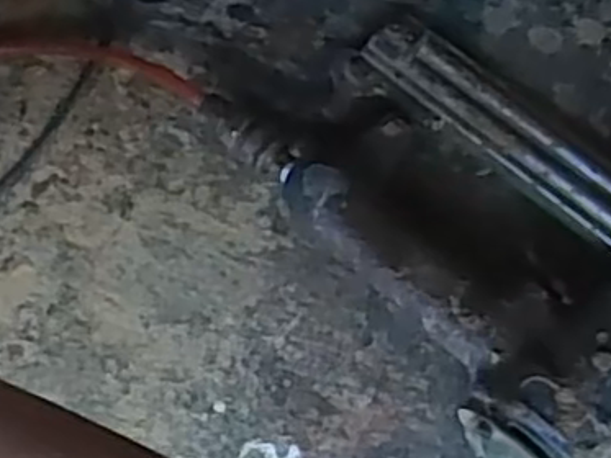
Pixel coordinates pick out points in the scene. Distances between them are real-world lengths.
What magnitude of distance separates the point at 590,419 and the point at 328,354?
0.13 metres

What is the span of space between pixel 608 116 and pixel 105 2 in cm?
28.4

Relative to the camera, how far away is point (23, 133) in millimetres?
535

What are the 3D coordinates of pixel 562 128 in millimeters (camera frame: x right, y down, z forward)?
(135, -53, 527)

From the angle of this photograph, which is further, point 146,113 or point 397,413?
point 146,113

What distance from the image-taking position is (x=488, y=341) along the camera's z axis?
0.46 metres

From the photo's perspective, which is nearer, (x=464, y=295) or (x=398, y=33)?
(x=464, y=295)

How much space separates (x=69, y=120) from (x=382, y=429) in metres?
0.23

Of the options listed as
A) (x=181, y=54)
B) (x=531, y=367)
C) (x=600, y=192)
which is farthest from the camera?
(x=181, y=54)

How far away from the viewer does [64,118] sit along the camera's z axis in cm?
53.6

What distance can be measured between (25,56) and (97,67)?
42 mm

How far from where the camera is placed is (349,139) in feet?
1.66

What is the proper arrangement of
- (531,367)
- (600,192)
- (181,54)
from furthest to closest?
(181,54)
(600,192)
(531,367)

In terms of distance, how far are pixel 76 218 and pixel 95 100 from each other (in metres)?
0.07

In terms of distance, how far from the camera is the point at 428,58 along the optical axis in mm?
525

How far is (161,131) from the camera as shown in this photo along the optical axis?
0.53 m

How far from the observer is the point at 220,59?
21.73 inches

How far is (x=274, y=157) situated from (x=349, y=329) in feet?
0.31

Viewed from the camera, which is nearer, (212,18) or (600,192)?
(600,192)

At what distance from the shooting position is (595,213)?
19.34 inches

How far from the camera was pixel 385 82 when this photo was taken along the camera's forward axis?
20.74 inches

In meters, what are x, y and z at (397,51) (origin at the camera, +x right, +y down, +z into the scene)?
(0.048, -0.094, 0.526)

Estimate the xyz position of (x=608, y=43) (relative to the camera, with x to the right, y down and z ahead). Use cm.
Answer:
(16.8, -10.3, 55.4)
